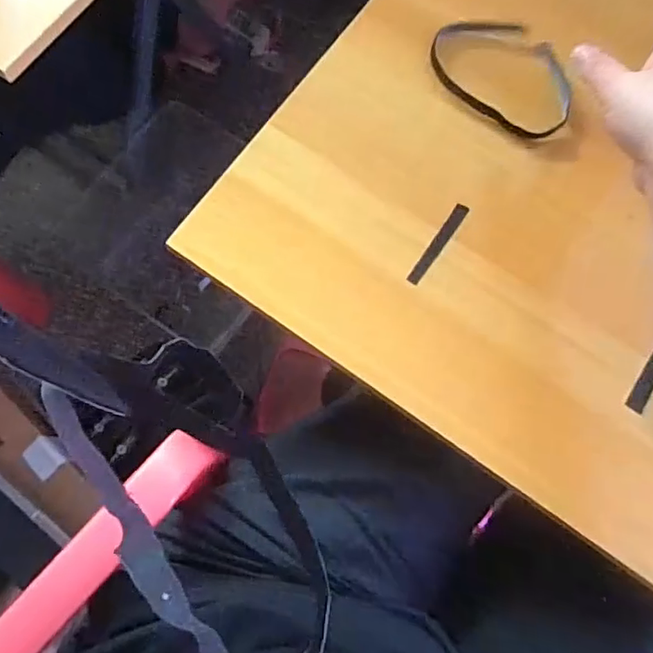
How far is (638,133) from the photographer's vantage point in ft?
1.031

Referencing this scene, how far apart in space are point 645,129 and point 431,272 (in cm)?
14.6

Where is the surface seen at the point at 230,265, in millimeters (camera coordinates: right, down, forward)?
(-70, -44, 385)

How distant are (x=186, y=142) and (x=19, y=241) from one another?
0.327 m

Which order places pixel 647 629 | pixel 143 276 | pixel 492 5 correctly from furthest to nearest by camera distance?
pixel 143 276, pixel 492 5, pixel 647 629

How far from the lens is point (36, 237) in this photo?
86.2 cm

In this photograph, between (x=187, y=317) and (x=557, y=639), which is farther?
(x=187, y=317)

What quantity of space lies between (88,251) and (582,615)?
2.618 feet

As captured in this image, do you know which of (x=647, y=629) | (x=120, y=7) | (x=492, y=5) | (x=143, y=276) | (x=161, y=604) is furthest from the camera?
(x=143, y=276)

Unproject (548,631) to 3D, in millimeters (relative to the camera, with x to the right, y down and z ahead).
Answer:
(153, 212, 414)

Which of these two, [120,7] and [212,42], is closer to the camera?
[120,7]

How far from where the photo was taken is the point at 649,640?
40.8cm

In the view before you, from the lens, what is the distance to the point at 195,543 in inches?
14.90

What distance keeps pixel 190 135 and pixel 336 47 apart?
43.2cm

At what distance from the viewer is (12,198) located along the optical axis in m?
0.859

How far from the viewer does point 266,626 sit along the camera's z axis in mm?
322

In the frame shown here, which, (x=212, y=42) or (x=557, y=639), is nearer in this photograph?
(x=557, y=639)

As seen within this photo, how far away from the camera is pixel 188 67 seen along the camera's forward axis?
949mm

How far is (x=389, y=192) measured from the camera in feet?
1.357

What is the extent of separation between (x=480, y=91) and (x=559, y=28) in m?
0.115

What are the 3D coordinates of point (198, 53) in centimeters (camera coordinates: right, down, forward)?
(-23.1, -48.7, 93.8)

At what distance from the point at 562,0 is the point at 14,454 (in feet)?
2.514

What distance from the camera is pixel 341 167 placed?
0.417 meters
